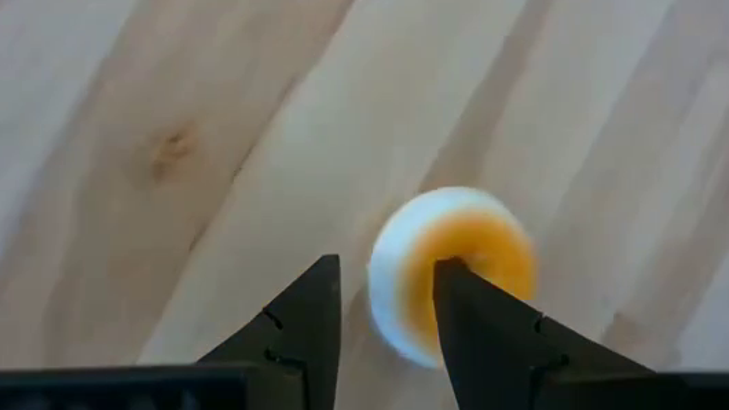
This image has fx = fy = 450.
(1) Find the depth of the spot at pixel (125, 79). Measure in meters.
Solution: ~0.105 m
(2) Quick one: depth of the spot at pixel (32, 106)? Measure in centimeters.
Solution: ~9.9 cm
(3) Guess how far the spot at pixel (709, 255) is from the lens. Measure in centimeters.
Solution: ~18.3 cm
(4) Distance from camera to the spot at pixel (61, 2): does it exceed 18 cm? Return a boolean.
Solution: False
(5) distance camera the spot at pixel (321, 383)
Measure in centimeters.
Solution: ~6.3 cm
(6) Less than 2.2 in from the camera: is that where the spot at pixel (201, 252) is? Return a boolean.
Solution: False
